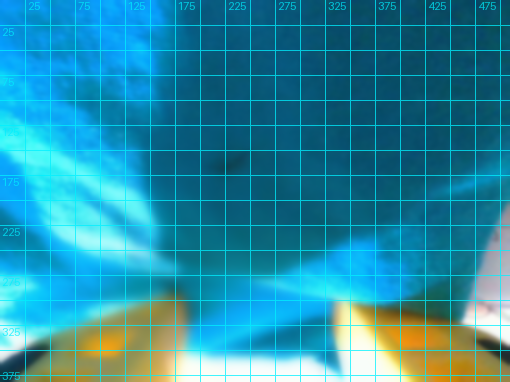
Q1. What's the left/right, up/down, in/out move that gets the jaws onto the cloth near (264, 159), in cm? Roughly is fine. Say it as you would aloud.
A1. Right by zero centimetres; up by five centimetres; back by one centimetre

